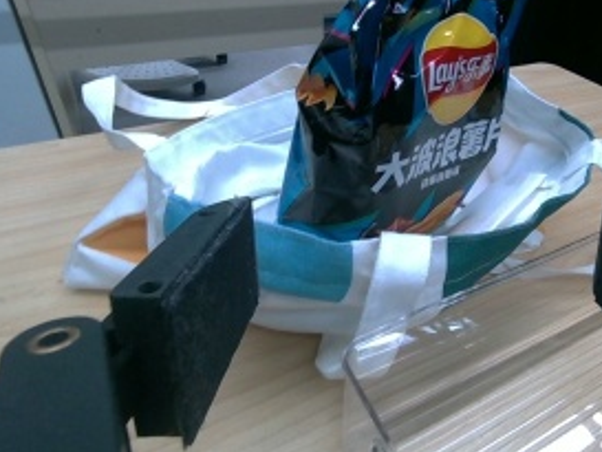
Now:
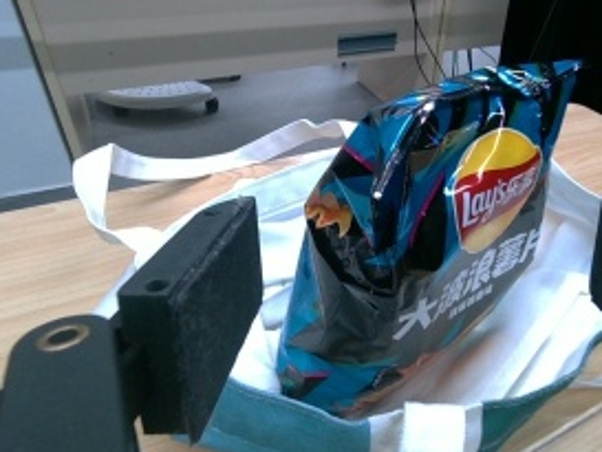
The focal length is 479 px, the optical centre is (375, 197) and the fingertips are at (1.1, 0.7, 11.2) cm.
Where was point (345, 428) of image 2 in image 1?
[331, 247]
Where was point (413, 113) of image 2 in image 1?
out of view
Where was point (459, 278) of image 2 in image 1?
[428, 146]
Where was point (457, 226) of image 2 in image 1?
[424, 90]
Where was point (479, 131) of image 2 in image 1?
[442, 14]
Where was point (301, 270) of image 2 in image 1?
[292, 157]
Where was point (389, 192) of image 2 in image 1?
[364, 48]
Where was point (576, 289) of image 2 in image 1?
[535, 184]
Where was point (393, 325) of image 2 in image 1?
[372, 175]
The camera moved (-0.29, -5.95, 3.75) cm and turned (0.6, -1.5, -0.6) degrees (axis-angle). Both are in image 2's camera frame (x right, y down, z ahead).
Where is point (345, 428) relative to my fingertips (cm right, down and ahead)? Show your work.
Match in image 1: (331, 247)
Lens distortion: small
With the camera's turn undone = (331, 247) rotated by (-0.6, 1.5, 0.6) degrees = (343, 252)
Shift in y = 252 - 428 = -176 px
Pixels from centre = 252 - 197 = 55 px
Depth = (focal length * move down - pixels from centre * move ahead) / shift = (479 * (-5.95) - 55 * 3.75) / (-176) = (-2850.05 - 206.25) / (-176) = -3056.3 / (-176) = 17.4 cm
Right of the camera = (x - centre x) * depth / focal length = (345 - 375) * 17.4 / 479 = -1.1 cm
Down from the camera = (y - centre y) * depth / focal length = (428 - 197) * 17.4 / 479 = 8.4 cm
From the fingertips = (right, down, depth) - fingertips = (-1.1, 8.4, 17.4) - (1.1, 0.7, 11.2) = (-2.2, 7.7, 6.2) cm
Would the fingertips close on that exact spot? no
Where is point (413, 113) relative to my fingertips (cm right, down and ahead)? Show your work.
Match in image 1: out of view, so can't triangulate
Estimated depth ~ 16.1 cm
Right of the camera = (x - centre x) * depth / focal length = (413 - 375) * 16.1 / 479 = 1.3 cm
Down from the camera = (y - centre y) * depth / focal length = (113 - 197) * 16.1 / 479 = -2.8 cm
From the fingertips = (right, down, depth) - fingertips = (1.3, -2.8, 16.1) - (1.1, 0.7, 11.2) = (0.2, -3.5, 4.9) cm
Would the fingertips close on that exact spot? no
